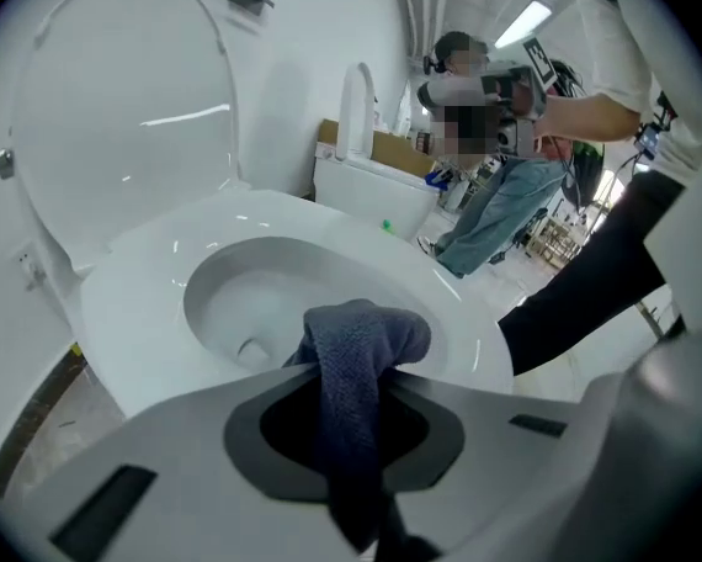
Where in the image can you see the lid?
(131, 125)

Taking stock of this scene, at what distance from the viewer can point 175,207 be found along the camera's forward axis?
20.6 cm

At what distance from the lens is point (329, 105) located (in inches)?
39.17

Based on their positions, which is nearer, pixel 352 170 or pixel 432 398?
pixel 432 398

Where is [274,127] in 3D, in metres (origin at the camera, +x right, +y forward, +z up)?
(-0.359, 0.690, 0.737)

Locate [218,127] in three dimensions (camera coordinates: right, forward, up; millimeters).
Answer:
(-228, 221, 269)

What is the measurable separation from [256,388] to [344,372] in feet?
0.126

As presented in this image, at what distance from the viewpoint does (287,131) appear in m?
0.789

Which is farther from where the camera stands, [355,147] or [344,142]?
[355,147]

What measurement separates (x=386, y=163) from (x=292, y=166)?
0.595 meters

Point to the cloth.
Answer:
(361, 339)

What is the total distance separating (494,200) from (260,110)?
1.210 metres

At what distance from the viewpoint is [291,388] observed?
0.071 m

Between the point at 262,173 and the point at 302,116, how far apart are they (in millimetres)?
442

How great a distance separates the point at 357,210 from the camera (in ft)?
3.085

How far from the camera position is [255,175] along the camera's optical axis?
2.448 feet

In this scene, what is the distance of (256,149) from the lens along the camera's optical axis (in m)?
0.670

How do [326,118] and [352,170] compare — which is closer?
[352,170]

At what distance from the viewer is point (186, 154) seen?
192 millimetres
